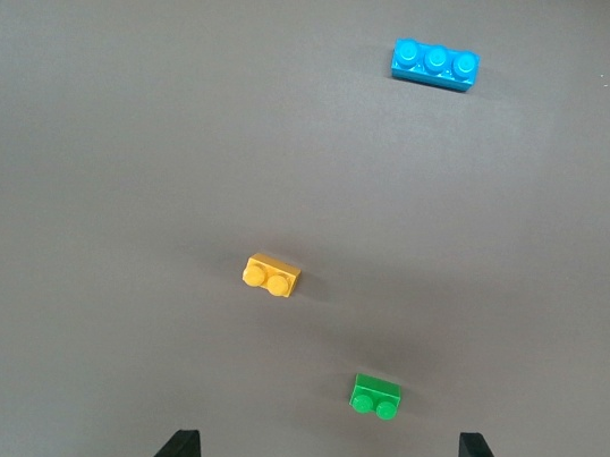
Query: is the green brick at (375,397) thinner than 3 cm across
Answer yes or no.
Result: No
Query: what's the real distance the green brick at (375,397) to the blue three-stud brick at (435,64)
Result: 40.8 cm
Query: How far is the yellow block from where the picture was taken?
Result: 54.0 cm
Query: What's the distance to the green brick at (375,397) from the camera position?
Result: 57.9 cm
